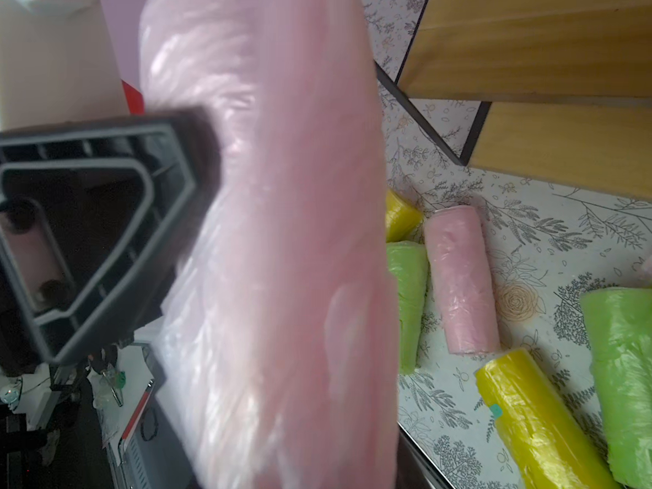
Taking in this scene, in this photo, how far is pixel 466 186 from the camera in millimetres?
454

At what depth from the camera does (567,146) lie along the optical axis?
391 millimetres

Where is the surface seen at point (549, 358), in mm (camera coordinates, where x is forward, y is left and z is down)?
(366, -210, 100)

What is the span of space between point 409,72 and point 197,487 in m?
0.323

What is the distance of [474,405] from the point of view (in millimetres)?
395

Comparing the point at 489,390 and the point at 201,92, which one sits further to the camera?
the point at 489,390

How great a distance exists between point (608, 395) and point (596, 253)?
0.404 ft

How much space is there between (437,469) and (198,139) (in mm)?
447

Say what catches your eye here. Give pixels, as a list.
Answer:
- pink roll [274,261]

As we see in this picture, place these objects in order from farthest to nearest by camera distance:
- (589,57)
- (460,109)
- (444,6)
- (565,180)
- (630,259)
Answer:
(460,109)
(565,180)
(630,259)
(444,6)
(589,57)

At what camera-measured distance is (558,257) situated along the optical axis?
1.246ft

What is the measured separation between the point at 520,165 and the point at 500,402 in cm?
23.0

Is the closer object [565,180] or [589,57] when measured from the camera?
[589,57]

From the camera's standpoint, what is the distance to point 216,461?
0.068 m

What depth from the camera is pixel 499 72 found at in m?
0.271

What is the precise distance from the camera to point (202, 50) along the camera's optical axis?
6.0 centimetres

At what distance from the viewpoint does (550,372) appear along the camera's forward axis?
36.3 centimetres

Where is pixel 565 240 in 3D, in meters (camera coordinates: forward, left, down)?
(0.379, -0.233, -0.004)
